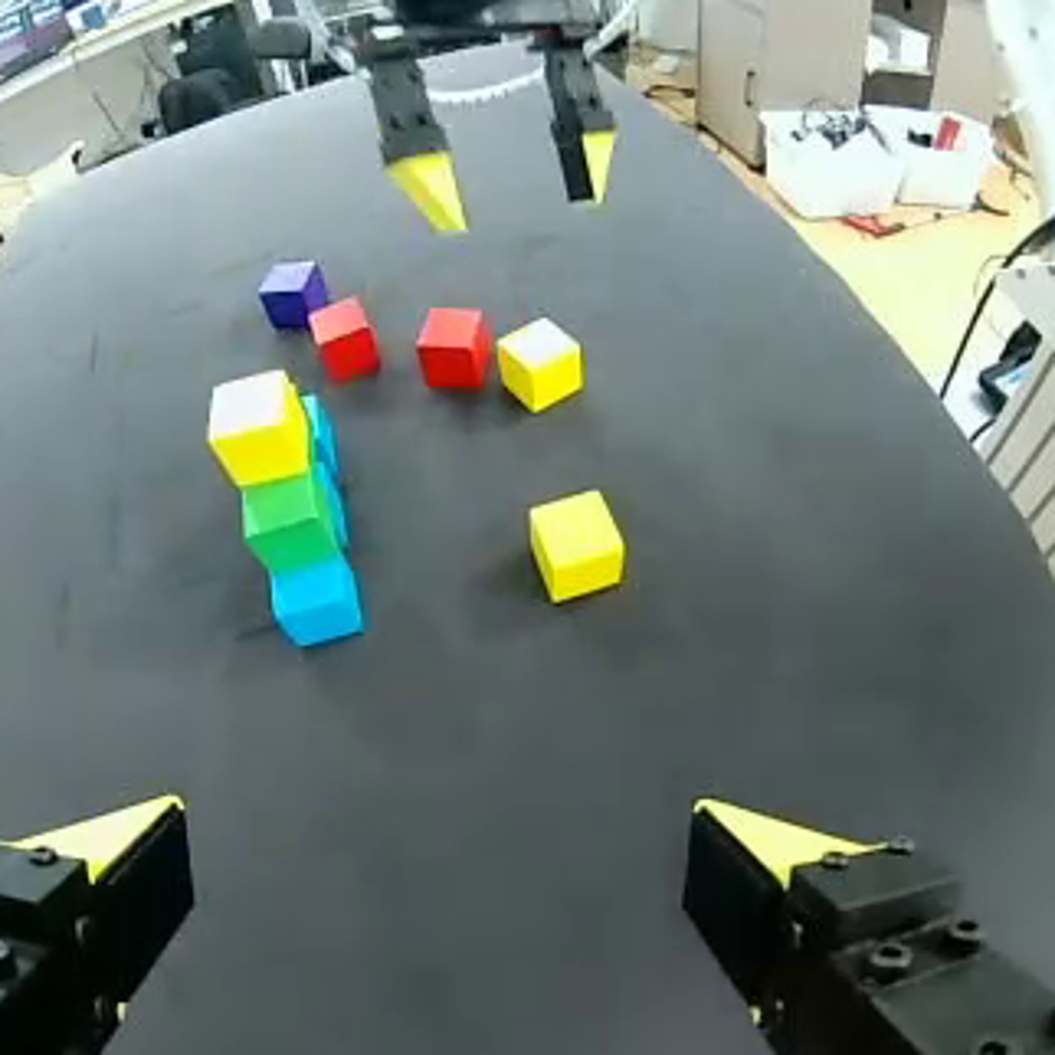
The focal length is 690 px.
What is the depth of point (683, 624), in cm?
27.6
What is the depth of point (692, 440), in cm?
32.1
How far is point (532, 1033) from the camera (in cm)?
20.5
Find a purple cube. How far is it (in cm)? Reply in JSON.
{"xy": [289, 289], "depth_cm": 38.8}
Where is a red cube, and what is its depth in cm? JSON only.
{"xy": [457, 332], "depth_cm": 34.5}
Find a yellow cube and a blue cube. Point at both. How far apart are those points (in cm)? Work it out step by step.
Yellow cube: pixel (575, 535), depth ~ 27.4 cm
Blue cube: pixel (319, 594), depth ~ 27.6 cm
Gap in the image plane ~ 10.5 cm
Depth gap = 27.6 - 27.4 = 0.2 cm
Distance = sqrt(gap in the image plane**2 + depth gap**2) = sqrt(10.5**2 + 0.2**2) = 10.5 cm
